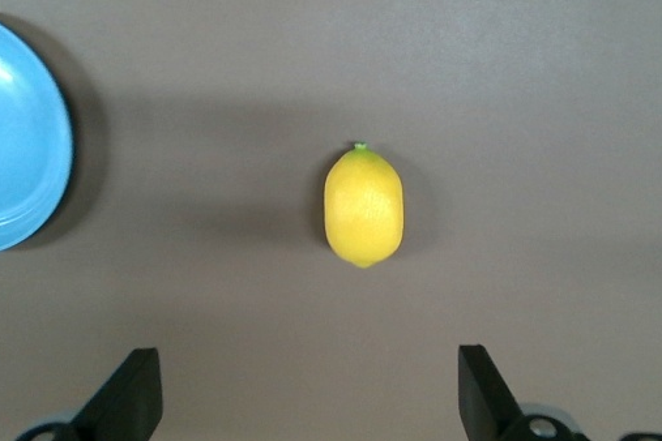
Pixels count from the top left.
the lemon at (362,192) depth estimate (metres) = 0.353
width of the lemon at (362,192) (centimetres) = 5.6
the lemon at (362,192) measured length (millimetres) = 91
